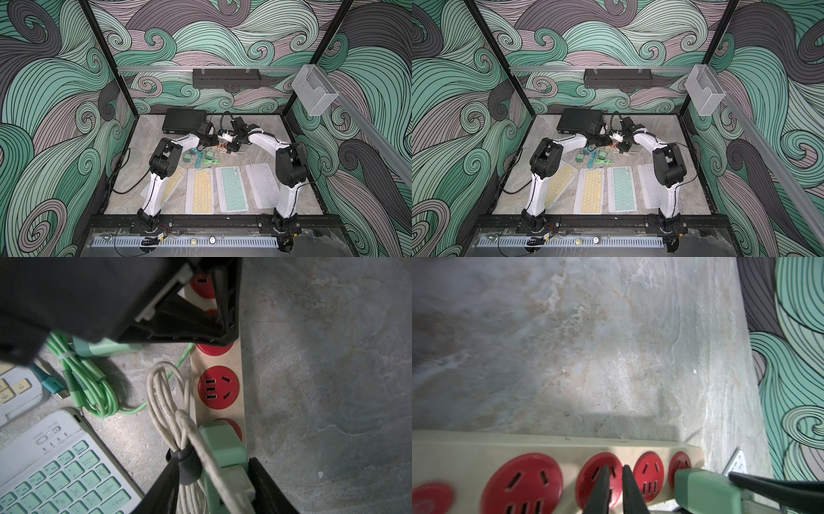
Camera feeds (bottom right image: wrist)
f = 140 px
Q: Where does the red socket at pixel (585, 481) sit laterally compared with the fingertips?
A: 0.019 m left.
